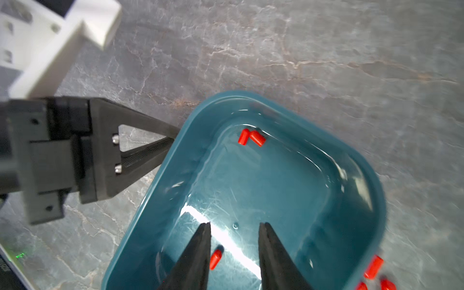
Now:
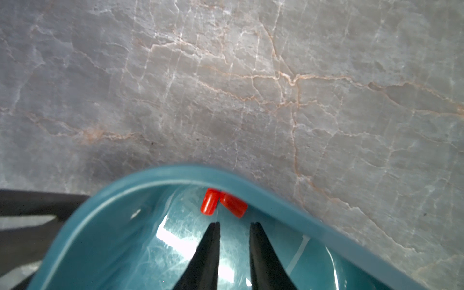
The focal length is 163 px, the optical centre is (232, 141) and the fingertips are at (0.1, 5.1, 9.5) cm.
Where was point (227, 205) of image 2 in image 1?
[254, 139]
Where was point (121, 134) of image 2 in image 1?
[194, 102]
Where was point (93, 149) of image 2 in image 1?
[179, 111]
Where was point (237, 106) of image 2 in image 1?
[260, 83]
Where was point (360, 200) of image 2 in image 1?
[344, 140]
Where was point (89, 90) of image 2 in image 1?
[178, 79]
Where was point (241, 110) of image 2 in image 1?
[262, 85]
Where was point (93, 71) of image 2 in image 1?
[181, 68]
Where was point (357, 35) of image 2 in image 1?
[339, 33]
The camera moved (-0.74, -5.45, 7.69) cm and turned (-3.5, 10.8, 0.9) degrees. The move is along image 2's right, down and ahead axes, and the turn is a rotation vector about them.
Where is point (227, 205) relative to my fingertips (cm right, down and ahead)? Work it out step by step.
Match in image 1: (254, 139)
Lens distortion: small
Without the rotation = (254, 139) rotated by (3.5, -10.8, -0.9) degrees = (223, 129)
Disparity in y = 129 - 205 = -76 px
Pixels from centre = 129 - 141 = -12 px
Depth = (focal length × move down - pixels from centre × move ahead) / disparity = (163 × (-5.45) - (-12) × 7.69) / (-76) = (-888.35 - (-92.28)) / (-76) = -796.07 / (-76) = 10.5 cm
Right of the camera ≈ -0.3 cm
Down from the camera ≈ 3.8 cm
From the fingertips = (right, down, depth) - fingertips = (-0.3, 3.8, 10.5) - (0.1, 5.1, 9.5) = (-0.4, -1.3, 1.0) cm
Between the fingers? maybe
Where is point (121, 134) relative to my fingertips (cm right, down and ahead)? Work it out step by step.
Match in image 1: (194, 102)
Lens distortion: small, but non-square pixels can throw off triangulation
Estimated depth ≈ 12.0 cm
Right of the camera = (x - centre x) × depth / focal length = (121 - 232) × 12.0 / 163 = -8.2 cm
Down from the camera = (y - centre y) × depth / focal length = (134 - 141) × 12.0 / 163 = -0.5 cm
From the fingertips = (right, down, depth) - fingertips = (-8.2, -0.5, 12.0) - (0.1, 5.1, 9.5) = (-8.3, -5.6, 2.5) cm
Between the fingers? no
